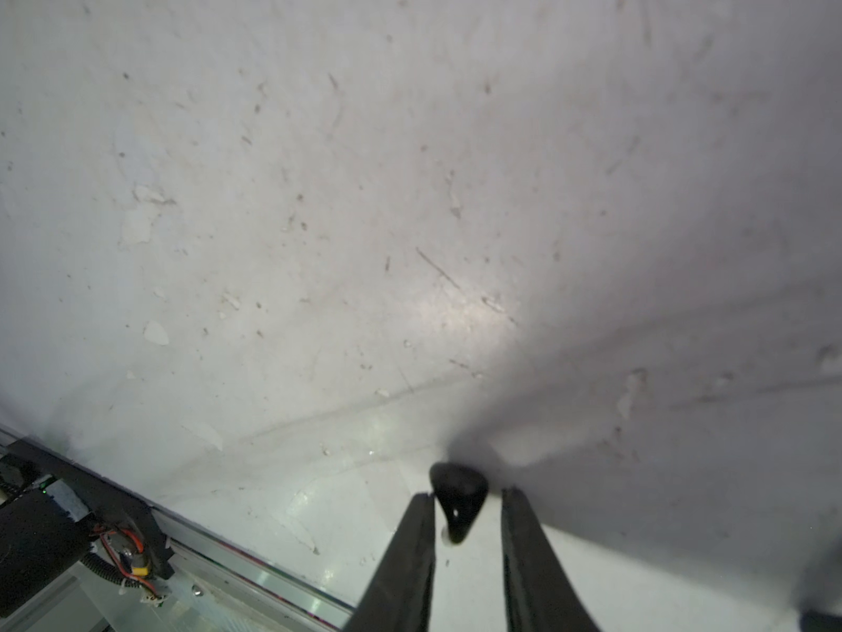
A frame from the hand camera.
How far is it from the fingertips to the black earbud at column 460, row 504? Around 0.002 metres.
